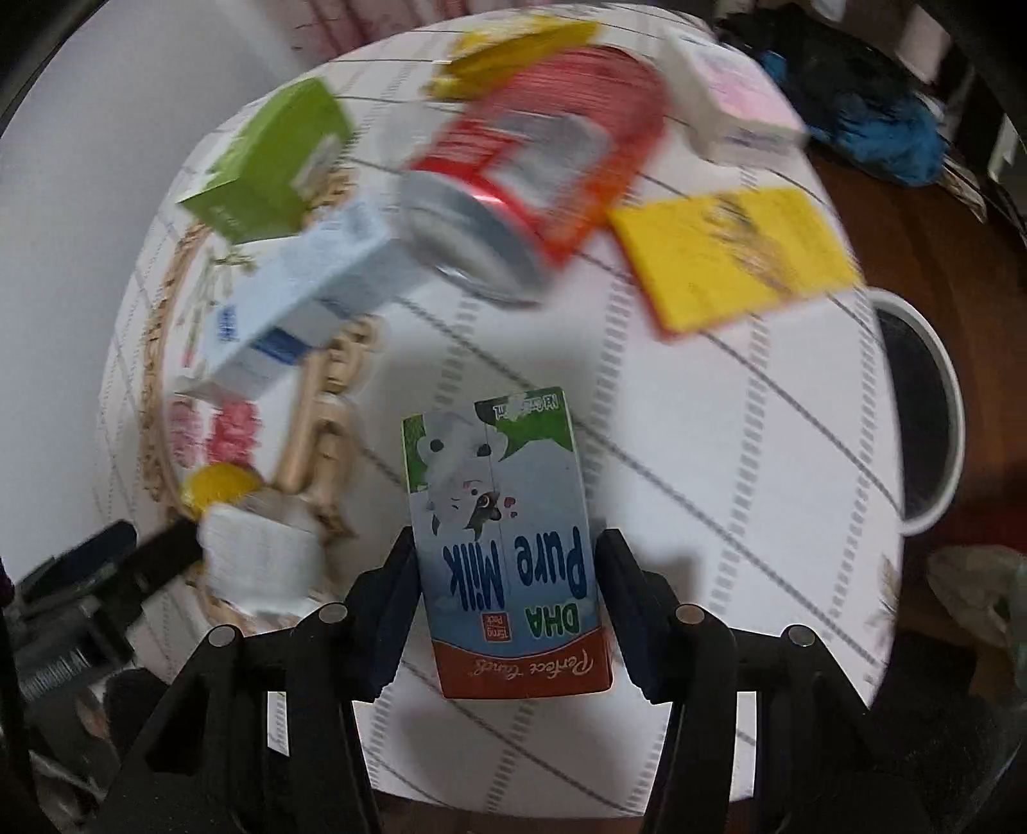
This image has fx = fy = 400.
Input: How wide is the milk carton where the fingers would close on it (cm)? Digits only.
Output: 4.7
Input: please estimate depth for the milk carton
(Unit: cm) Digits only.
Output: 9.9
